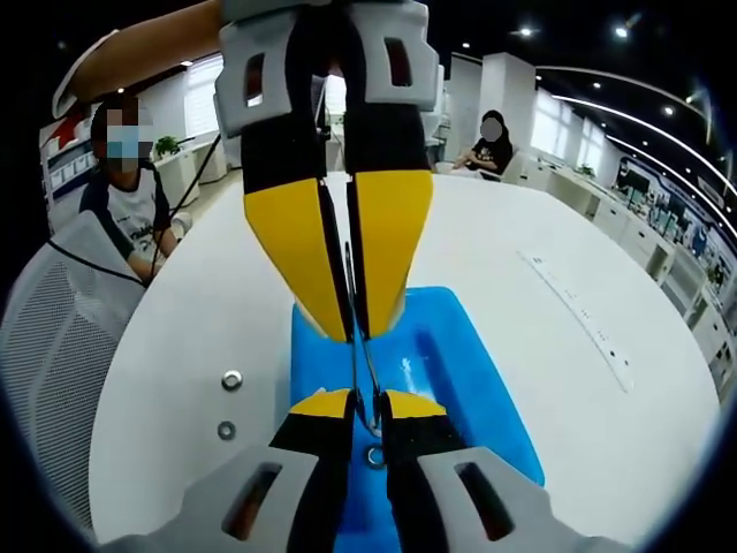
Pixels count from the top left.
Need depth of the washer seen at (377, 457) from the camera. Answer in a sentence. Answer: Relative to the camera, the washer seen at (377, 457) sits at a depth of 12.9 centimetres.
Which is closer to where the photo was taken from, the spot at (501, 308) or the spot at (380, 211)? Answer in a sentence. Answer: Between the spot at (501, 308) and the spot at (380, 211), the one more in the foreground is the spot at (380, 211).
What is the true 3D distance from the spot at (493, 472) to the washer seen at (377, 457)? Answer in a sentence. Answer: The actual distance between the spot at (493, 472) and the washer seen at (377, 457) is close to 10.8 centimetres.
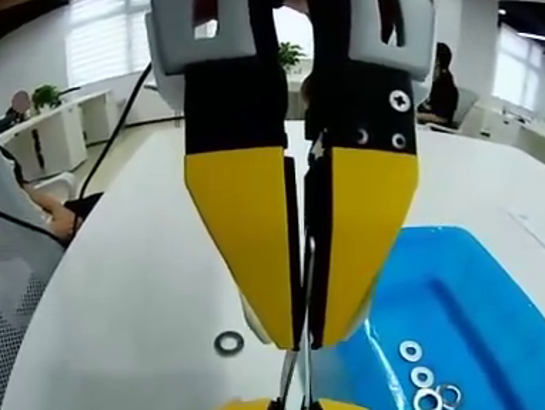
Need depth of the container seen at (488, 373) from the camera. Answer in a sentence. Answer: Relative to the camera, the container seen at (488, 373) sits at a depth of 13.6 centimetres.
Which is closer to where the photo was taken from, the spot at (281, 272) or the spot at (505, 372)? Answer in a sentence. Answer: Between the spot at (281, 272) and the spot at (505, 372), the one more in the foreground is the spot at (281, 272).
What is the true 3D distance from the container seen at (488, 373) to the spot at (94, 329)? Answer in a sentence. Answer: The actual distance between the container seen at (488, 373) and the spot at (94, 329) is close to 27.8 centimetres.
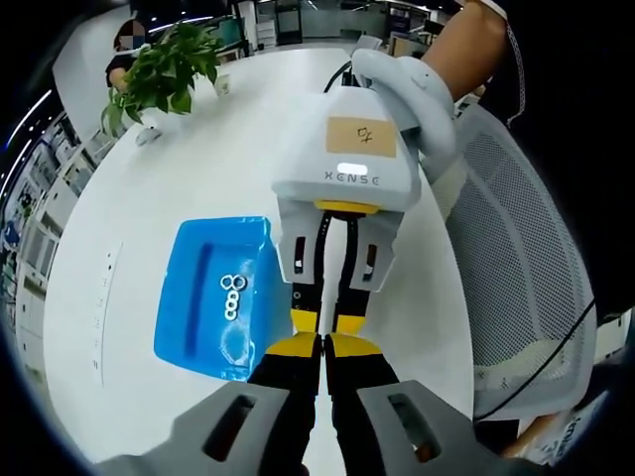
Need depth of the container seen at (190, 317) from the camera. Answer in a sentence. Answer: Relative to the camera, the container seen at (190, 317) sits at a depth of 20.6 centimetres.
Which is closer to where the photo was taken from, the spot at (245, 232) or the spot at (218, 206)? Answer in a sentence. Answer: Between the spot at (245, 232) and the spot at (218, 206), the one more in the foreground is the spot at (245, 232).
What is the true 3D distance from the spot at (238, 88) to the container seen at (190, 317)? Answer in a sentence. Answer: The actual distance between the spot at (238, 88) and the container seen at (190, 317) is close to 77.8 centimetres.
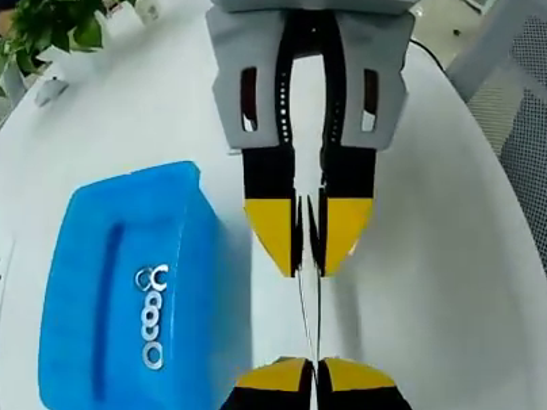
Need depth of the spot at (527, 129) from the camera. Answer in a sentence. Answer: Relative to the camera, the spot at (527, 129) sits at a depth of 19.5 centimetres.
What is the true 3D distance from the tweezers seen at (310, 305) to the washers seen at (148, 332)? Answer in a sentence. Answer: The actual distance between the tweezers seen at (310, 305) and the washers seen at (148, 332) is close to 11.5 centimetres.
